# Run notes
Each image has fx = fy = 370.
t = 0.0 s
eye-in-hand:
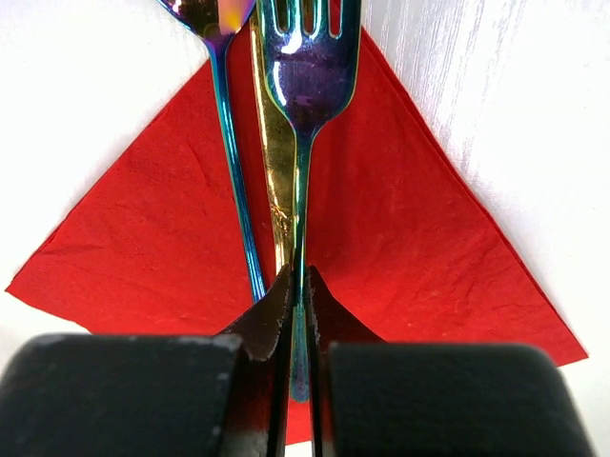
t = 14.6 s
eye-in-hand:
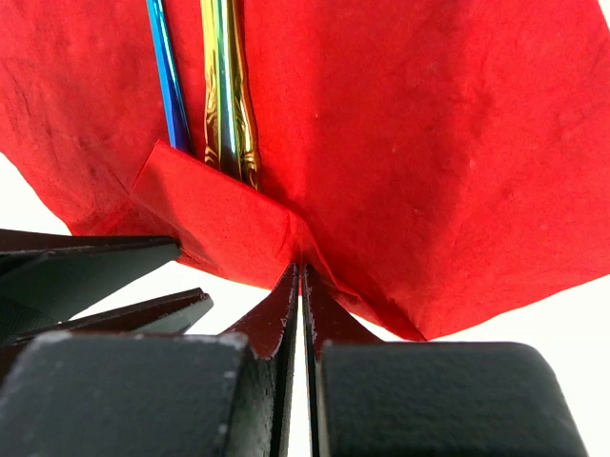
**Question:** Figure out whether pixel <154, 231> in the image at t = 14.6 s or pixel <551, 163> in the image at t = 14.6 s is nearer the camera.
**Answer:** Comparing how far pixel <551, 163> in the image at t = 14.6 s and pixel <154, 231> in the image at t = 14.6 s are from the camera, the nearer is pixel <551, 163> in the image at t = 14.6 s.

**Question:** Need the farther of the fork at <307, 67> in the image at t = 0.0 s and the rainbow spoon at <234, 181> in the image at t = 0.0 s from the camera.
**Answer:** Between the fork at <307, 67> in the image at t = 0.0 s and the rainbow spoon at <234, 181> in the image at t = 0.0 s, the one lying at greater depth is the rainbow spoon.

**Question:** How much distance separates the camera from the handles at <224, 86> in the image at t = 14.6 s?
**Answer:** The handles at <224, 86> in the image at t = 14.6 s appears at a camera distance of 11.5 cm.

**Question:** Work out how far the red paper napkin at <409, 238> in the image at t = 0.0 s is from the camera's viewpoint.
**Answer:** The red paper napkin at <409, 238> in the image at t = 0.0 s is at a depth of 14.2 cm.

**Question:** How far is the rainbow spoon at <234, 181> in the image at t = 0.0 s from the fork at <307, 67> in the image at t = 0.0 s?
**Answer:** distance from the rainbow spoon at <234, 181> in the image at t = 0.0 s to the fork at <307, 67> in the image at t = 0.0 s is roughly 5.0 cm

